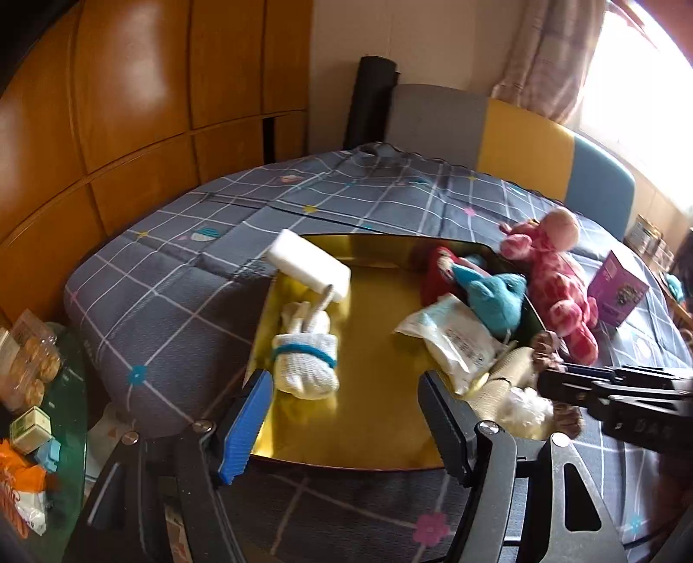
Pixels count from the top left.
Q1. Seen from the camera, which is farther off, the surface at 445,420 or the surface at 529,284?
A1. the surface at 529,284

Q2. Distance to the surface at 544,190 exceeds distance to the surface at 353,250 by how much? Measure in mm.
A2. 360 mm

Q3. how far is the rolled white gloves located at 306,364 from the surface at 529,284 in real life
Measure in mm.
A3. 322 mm

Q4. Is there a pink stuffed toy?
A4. Yes, a pink stuffed toy is on the right side of the bed.

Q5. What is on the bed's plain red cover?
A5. The cover is not plain red but blue-grey with a pattern of pale lines, and a gold-coloured box, soft toys and other items are on it.

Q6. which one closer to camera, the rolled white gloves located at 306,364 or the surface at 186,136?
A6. the rolled white gloves located at 306,364

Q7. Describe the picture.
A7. Black robot grippers reach over a bed with a blue-grey patterned cover, where a shallow gold-coloured box holds white gloves, a packet and other items, with soft toys beside it.

